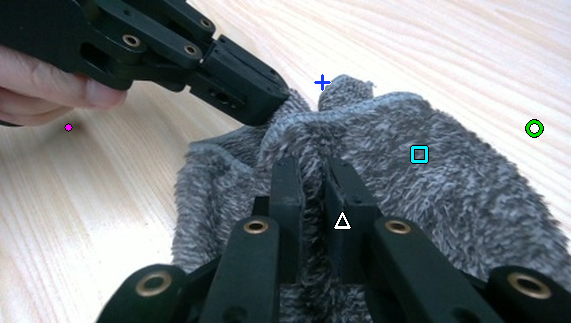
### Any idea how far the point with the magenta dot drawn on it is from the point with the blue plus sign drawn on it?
About 17.4 cm, straight-line.

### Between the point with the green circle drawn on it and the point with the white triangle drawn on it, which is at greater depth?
That's the point with the green circle drawn on it.

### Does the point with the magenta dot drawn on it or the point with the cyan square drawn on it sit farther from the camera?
the point with the magenta dot drawn on it

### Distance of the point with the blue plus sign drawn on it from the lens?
The depth is 20.3 cm.

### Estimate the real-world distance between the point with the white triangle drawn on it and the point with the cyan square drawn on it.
roughly 4.5 cm

